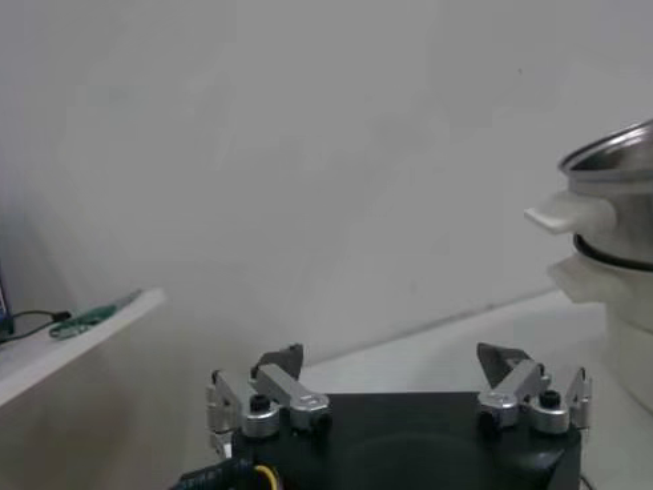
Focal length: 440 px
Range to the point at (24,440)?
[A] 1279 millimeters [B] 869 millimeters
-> [B] 869 millimeters
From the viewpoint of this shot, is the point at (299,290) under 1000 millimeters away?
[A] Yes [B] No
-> [A] Yes
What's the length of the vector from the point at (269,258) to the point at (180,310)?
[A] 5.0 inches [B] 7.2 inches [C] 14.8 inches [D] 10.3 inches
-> [B] 7.2 inches
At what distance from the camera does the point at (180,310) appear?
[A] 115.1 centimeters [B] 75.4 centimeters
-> [B] 75.4 centimeters
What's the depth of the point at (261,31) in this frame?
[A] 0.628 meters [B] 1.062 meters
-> [A] 0.628 meters
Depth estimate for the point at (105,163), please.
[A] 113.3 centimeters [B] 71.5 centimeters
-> [B] 71.5 centimeters
